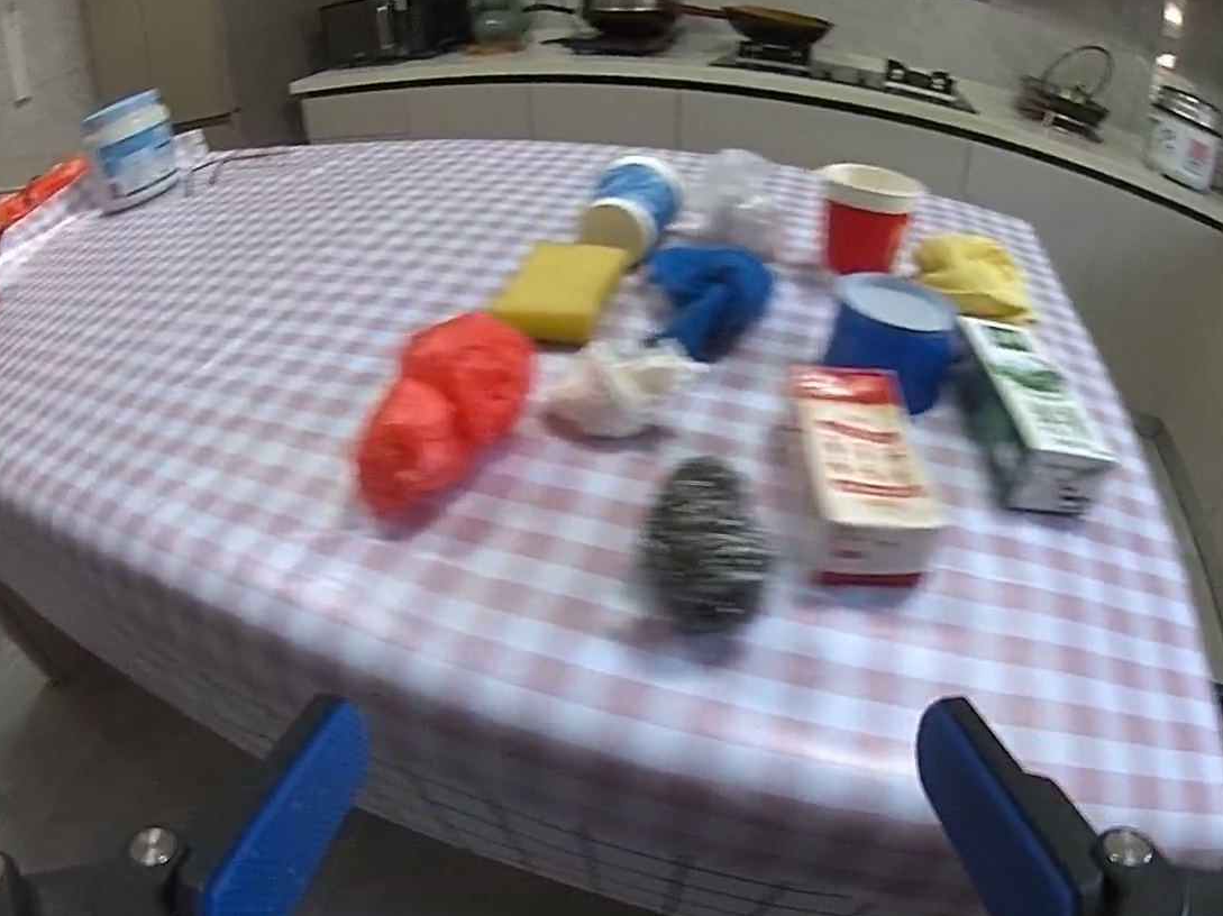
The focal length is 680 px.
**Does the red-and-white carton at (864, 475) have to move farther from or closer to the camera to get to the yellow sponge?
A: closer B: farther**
B

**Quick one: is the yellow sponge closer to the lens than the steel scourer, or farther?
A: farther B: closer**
A

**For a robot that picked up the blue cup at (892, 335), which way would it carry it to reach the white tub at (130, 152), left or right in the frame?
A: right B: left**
B

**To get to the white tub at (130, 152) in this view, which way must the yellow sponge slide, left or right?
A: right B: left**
B

